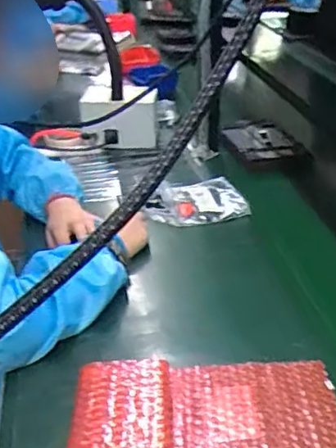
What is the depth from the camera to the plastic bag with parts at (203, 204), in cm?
91.4
